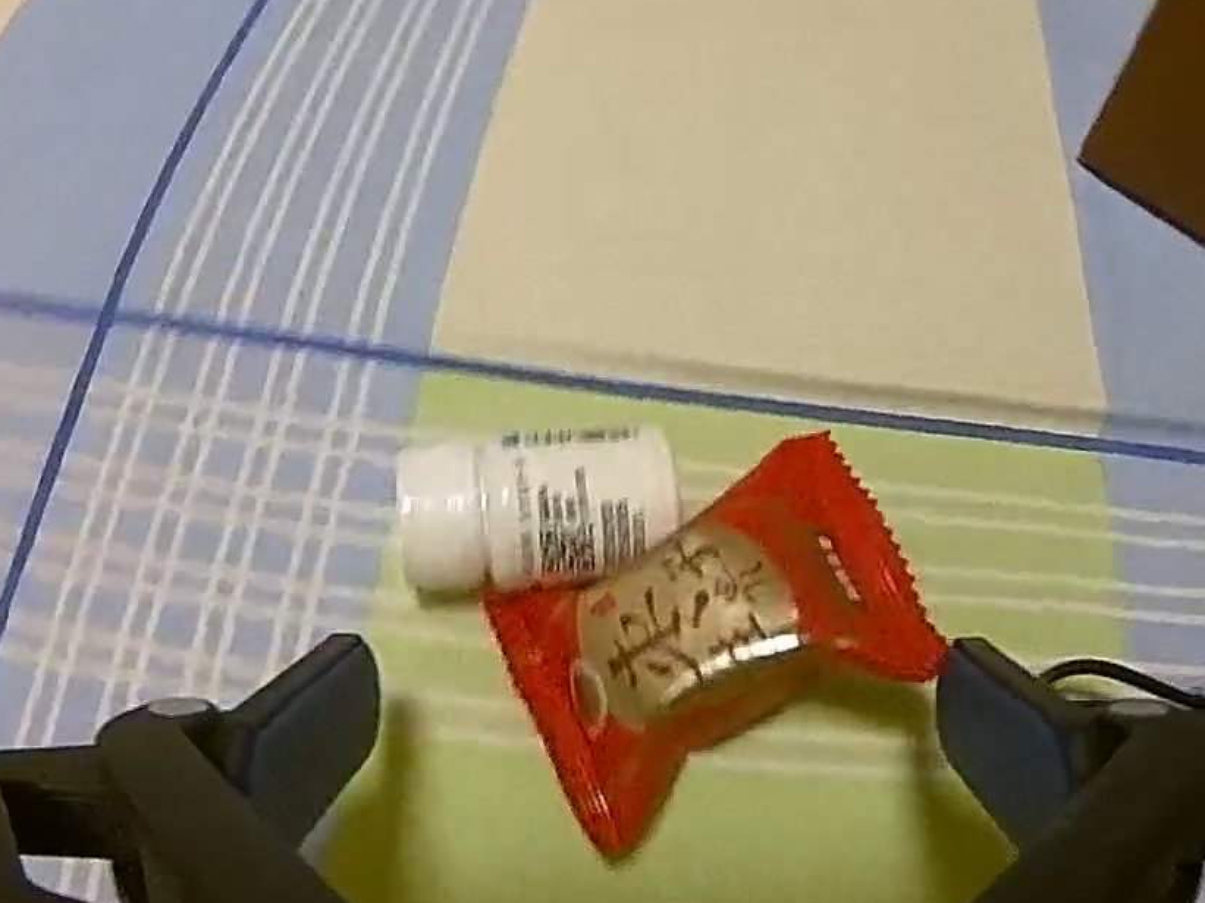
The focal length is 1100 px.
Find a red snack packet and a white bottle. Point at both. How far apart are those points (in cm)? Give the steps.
Red snack packet: pixel (783, 583), depth: about 16.7 cm
White bottle: pixel (523, 510), depth: about 17.8 cm
Difference in the image plane: about 4.3 cm
Depth difference = 17.8 - 16.7 = 1.1 cm
Straight-line distance = sqrt(difference in the image plane^2 + depth difference^2) = sqrt(4.3^2 + 1.1^2) = 4.4 cm
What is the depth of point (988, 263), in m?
0.25
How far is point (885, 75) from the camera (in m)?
0.28
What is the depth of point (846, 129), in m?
0.27
